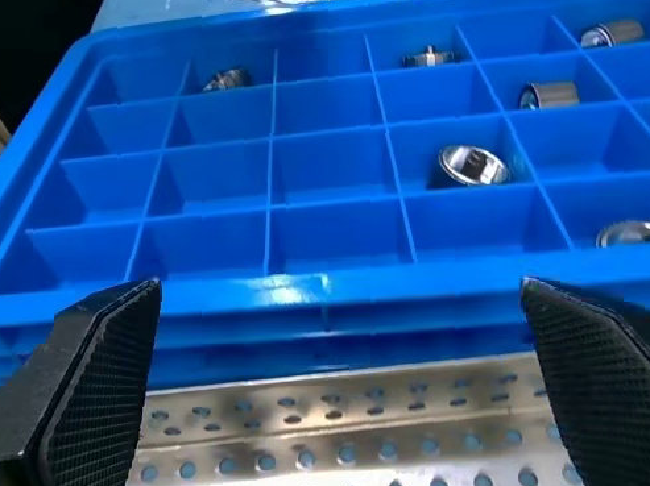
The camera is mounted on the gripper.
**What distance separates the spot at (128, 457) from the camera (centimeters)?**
7.9 centimeters

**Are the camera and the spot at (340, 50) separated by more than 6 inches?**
yes

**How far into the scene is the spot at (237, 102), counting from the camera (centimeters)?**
28.0 centimeters

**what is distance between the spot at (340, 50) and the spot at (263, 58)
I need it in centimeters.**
4.7 centimeters

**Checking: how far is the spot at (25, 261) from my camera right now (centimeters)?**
21.0 centimeters

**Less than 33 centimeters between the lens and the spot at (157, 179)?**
yes

